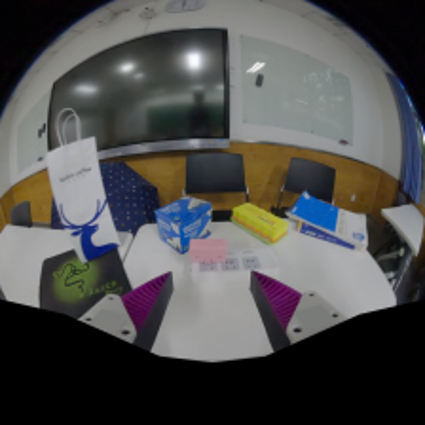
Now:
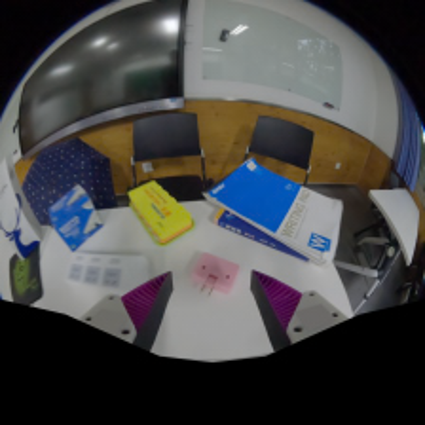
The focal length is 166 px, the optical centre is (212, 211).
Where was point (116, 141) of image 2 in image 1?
[161, 173]
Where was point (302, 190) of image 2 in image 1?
[340, 211]
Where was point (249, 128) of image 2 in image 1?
[281, 168]
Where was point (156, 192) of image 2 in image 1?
[255, 209]
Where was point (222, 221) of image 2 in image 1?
[303, 228]
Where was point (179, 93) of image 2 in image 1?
[226, 134]
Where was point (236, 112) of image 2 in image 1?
[270, 155]
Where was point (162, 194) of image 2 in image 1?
[261, 210]
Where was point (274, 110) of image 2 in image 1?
[300, 152]
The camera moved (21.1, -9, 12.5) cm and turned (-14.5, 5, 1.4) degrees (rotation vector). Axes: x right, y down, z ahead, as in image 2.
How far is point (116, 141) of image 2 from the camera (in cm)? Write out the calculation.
Match in image 1: (161, 173)
Lens distortion: too large to triangulate
Depth ~ 111.2 cm
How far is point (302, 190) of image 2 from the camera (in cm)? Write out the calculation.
Match in image 1: (340, 211)
Lens distortion: too large to triangulate
Depth ~ 41.1 cm
